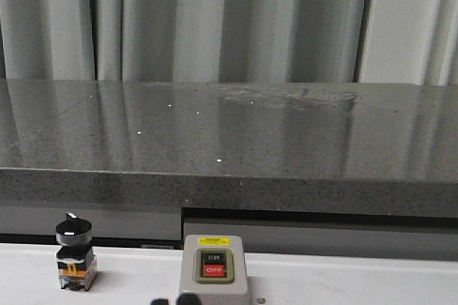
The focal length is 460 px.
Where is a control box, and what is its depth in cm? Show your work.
Location: (214, 268)
Endpoints: (179, 287), (247, 287)
Span in pixels = 247 - 179 = 68 px
Actual span ≈ 5.5 cm
Depth = focal length × actual span / span in pixels = 460 × 5.5 / 68 = 37.2 cm
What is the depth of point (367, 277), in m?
0.480
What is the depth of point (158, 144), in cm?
59.8
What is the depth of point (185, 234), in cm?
53.2
